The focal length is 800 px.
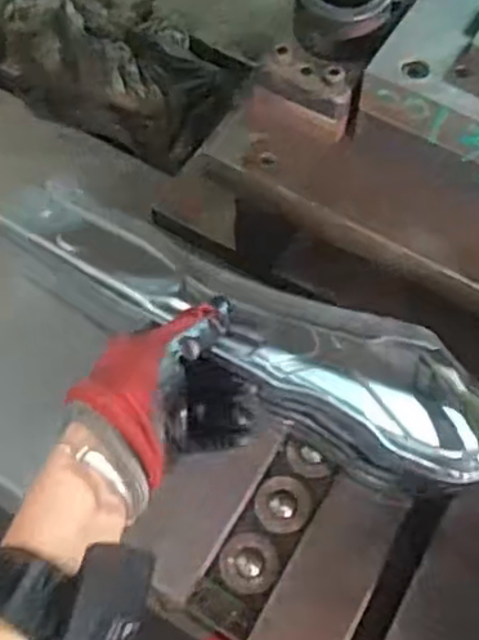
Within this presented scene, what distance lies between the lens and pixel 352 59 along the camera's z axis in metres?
0.57

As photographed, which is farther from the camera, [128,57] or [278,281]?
[128,57]

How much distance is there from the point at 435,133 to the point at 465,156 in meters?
0.03

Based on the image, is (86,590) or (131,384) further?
(131,384)

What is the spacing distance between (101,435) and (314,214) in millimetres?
222

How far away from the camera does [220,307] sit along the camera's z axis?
0.53 metres

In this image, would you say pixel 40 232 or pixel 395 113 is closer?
pixel 395 113

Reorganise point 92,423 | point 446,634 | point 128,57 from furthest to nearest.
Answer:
point 128,57 > point 446,634 > point 92,423

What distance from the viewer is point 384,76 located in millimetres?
538

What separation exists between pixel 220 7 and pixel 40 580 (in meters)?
0.67

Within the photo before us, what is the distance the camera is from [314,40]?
0.57 meters

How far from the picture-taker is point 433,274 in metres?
0.57

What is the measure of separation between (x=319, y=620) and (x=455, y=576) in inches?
4.17

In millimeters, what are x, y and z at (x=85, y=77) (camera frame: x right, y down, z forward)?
(-153, -240, 778)

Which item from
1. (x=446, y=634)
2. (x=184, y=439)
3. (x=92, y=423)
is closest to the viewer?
(x=92, y=423)

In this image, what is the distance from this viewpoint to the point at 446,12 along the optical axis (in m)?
0.56

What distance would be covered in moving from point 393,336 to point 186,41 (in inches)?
16.65

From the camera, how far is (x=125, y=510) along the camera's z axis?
1.514ft

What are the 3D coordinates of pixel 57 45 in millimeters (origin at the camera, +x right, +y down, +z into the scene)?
(-182, -274, 781)

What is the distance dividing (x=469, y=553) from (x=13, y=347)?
0.41 m

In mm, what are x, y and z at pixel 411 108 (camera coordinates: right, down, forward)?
(121, -148, 541)

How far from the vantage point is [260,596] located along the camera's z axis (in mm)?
612

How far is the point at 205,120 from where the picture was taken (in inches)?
31.26
